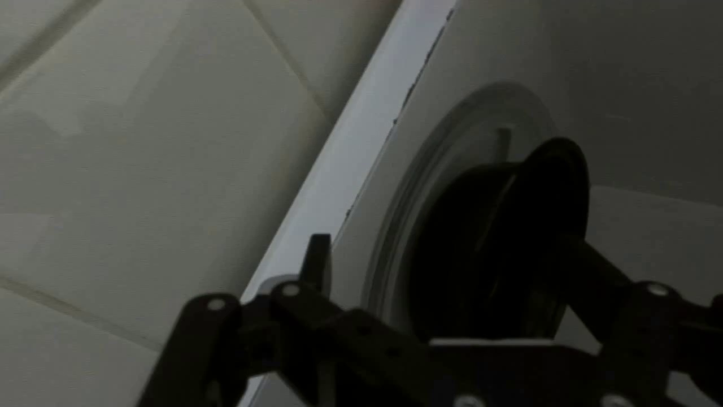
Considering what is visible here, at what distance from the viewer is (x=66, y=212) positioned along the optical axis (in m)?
0.164

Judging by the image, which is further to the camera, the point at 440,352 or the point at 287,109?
the point at 287,109

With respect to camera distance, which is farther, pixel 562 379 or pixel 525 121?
pixel 525 121

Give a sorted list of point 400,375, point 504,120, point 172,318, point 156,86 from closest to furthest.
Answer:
point 400,375 < point 156,86 < point 172,318 < point 504,120

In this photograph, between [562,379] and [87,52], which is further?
[87,52]

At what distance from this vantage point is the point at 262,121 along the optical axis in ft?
0.714

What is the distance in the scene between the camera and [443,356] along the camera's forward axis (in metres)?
0.084

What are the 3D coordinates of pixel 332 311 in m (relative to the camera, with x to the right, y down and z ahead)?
(-0.008, 0.027, 0.106)

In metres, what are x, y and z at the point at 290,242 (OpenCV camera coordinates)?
(-0.038, 0.019, 0.213)

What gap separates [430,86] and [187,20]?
122mm

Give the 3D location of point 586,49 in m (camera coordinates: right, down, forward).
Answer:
(0.173, -0.121, 0.322)

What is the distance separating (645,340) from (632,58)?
0.305 meters

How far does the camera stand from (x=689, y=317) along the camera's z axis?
110 millimetres

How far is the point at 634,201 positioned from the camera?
0.439 metres

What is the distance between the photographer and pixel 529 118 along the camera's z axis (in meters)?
0.315

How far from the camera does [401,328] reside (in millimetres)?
246

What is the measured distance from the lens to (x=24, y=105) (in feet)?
0.480

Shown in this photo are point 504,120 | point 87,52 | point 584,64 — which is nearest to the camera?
point 87,52

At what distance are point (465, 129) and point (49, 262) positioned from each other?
0.221m

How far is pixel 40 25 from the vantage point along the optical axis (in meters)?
0.144

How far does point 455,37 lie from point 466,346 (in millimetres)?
186

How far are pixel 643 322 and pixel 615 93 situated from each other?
317mm

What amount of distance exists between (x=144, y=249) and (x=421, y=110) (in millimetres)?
153
